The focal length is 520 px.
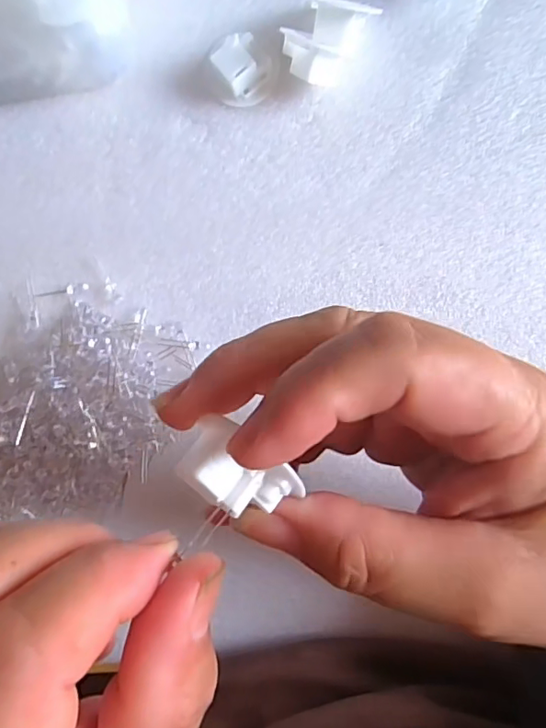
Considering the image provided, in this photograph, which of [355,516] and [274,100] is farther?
[274,100]

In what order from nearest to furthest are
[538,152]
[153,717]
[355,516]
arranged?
[153,717]
[355,516]
[538,152]

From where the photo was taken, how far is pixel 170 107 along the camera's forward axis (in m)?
0.245

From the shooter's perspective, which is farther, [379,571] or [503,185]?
[503,185]

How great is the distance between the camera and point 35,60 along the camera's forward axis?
22.2cm

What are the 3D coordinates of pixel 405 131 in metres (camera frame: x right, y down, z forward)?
(0.059, -0.103, 0.232)

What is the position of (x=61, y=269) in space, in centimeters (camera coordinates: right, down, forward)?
(-10.1, -4.5, 24.9)

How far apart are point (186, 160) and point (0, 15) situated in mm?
85

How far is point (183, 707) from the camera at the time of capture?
0.107 meters

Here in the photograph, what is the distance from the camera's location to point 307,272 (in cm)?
23.7

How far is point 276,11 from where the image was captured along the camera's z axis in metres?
0.239

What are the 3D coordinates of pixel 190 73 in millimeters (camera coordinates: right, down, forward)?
(-38, -135, 243)

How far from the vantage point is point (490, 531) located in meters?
0.120

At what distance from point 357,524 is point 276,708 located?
0.135 meters

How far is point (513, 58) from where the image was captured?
0.228 m

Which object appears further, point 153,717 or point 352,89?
point 352,89

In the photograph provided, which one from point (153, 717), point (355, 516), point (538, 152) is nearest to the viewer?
point (153, 717)

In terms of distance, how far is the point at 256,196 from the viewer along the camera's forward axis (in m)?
0.239

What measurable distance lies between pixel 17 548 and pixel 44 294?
170 millimetres

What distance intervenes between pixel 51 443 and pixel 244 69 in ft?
0.602

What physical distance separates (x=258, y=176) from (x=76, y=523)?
0.577ft

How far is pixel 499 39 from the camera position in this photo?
22.9 cm
